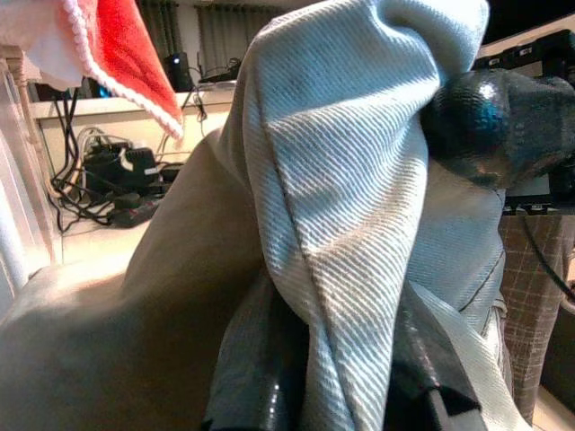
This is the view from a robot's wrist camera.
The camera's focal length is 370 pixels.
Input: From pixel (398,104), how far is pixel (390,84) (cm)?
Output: 0.5 cm.
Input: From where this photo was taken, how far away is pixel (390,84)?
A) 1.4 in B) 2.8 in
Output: B
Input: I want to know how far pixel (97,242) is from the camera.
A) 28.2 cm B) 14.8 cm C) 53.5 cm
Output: C
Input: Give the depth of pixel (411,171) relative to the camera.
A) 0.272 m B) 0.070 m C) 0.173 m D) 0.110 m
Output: B
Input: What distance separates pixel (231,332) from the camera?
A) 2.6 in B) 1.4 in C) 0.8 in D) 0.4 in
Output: A
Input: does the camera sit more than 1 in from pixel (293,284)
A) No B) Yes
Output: B
